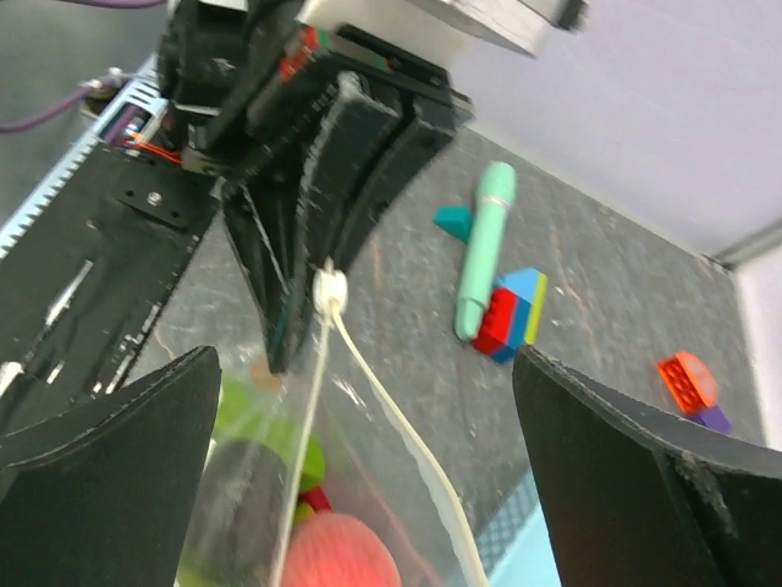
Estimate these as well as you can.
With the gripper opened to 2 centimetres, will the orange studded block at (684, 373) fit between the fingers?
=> Nope.
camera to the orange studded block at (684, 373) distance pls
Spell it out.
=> Sixty centimetres.
